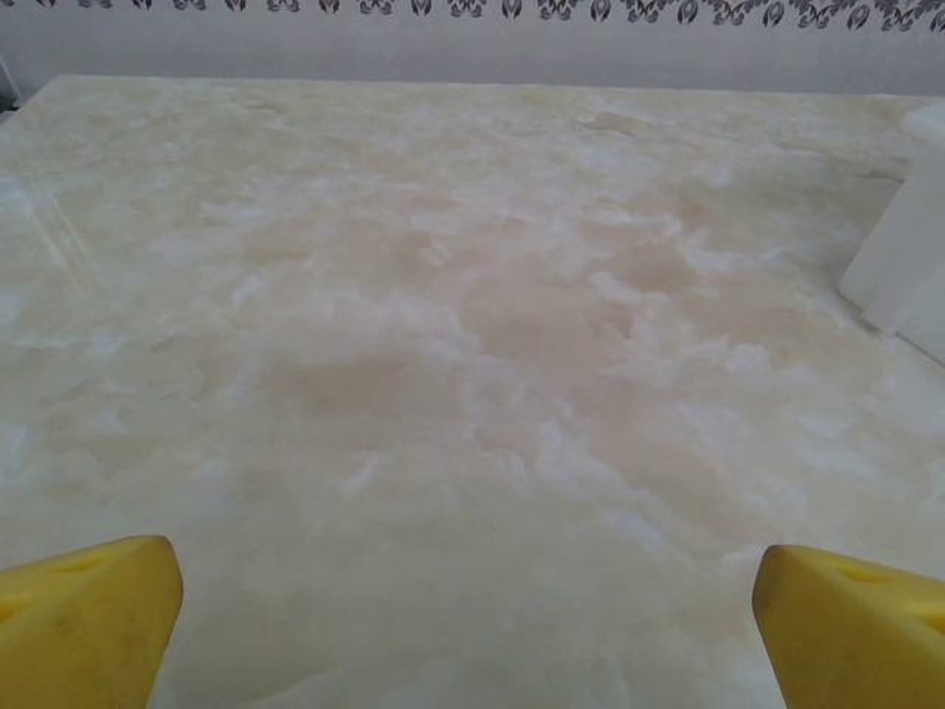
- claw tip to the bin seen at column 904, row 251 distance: 8.8 in
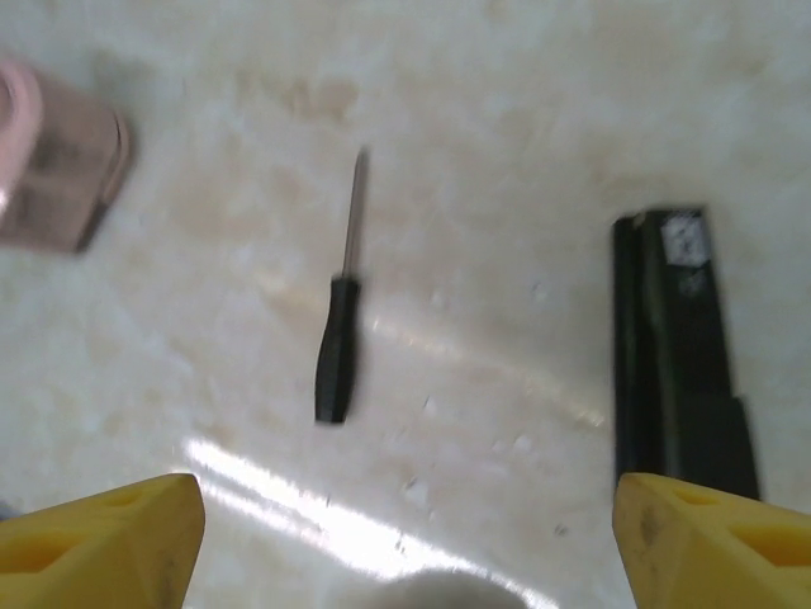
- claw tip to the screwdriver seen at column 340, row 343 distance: 6.3 in
